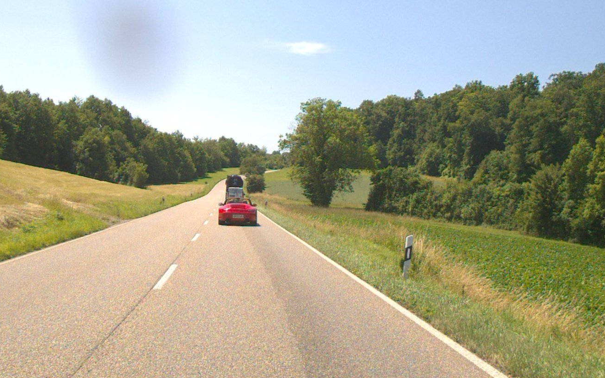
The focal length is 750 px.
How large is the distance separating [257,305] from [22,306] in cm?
320

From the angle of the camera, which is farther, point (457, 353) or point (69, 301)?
point (69, 301)

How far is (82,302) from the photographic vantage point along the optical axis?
34.0 ft

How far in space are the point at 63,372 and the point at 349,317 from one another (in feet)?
13.5

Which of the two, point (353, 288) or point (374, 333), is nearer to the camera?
point (374, 333)

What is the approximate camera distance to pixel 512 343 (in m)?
7.49

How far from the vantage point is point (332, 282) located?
13079 millimetres

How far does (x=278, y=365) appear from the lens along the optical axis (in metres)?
6.74

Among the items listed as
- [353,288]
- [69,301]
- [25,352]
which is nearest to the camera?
[25,352]

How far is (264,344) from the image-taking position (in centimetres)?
766

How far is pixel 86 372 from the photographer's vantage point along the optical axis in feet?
20.9

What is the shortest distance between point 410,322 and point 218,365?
3266mm

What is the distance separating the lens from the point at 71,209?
3752cm

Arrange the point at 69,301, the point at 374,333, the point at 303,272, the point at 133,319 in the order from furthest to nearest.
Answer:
1. the point at 303,272
2. the point at 69,301
3. the point at 133,319
4. the point at 374,333

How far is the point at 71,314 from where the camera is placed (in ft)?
30.4

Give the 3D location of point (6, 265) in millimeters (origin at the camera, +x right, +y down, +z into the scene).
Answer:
(-6148, 1518, 15188)

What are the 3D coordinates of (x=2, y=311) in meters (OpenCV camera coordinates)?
(-3.87, 1.50, 9.40)

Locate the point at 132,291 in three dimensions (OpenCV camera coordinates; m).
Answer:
(-2.67, 1.52, 11.59)

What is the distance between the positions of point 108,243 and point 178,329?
1385 cm

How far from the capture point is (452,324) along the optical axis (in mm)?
8846

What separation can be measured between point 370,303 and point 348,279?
2.87 meters

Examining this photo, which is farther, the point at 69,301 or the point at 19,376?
the point at 69,301

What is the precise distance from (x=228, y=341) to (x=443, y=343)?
228cm
